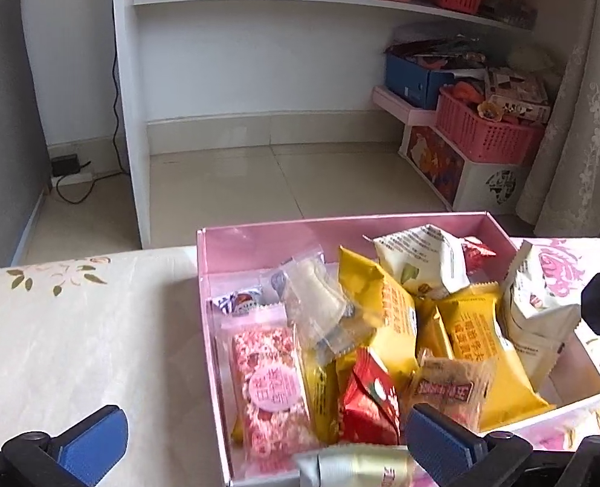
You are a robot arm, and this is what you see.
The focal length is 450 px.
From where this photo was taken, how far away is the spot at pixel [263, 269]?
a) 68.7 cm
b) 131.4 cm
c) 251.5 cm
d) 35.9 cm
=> d
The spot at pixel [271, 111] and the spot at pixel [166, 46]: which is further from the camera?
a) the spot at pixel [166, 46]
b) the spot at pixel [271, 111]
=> b
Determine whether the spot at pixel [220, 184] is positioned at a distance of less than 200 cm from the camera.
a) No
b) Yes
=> b
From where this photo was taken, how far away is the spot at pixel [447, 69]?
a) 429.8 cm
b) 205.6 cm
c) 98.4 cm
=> c
